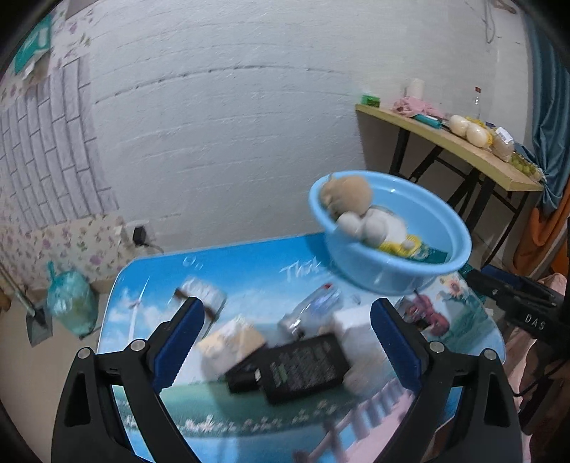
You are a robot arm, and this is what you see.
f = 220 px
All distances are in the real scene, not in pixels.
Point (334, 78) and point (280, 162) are 35.4 centimetres apart.
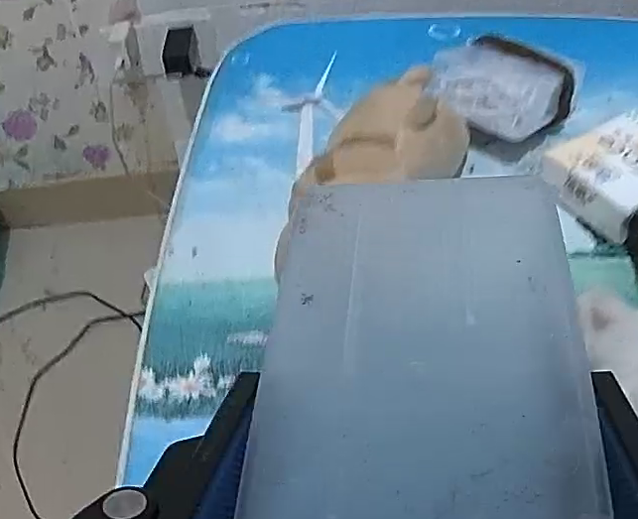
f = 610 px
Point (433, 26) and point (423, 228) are 27.5 centimetres apart.
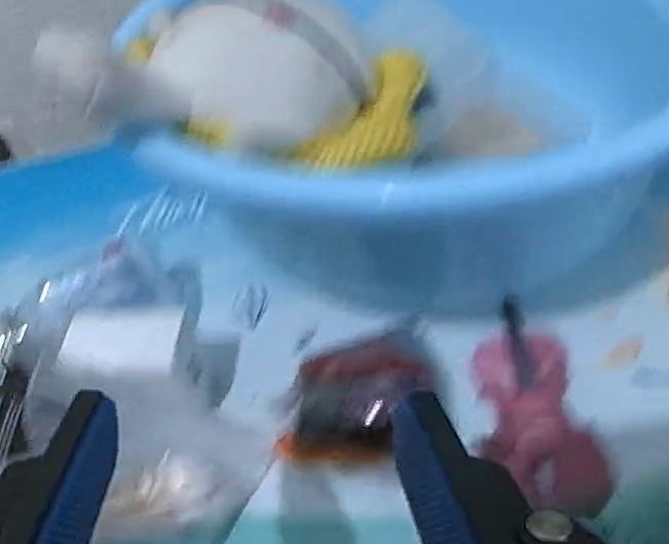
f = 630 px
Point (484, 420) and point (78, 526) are 14.5 centimetres apart.
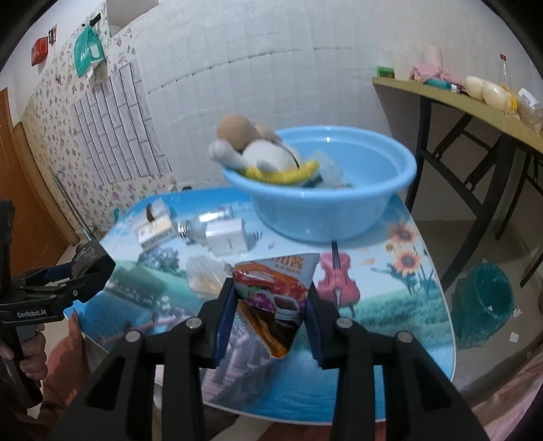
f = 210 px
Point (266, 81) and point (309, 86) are 14.8 centimetres apart.
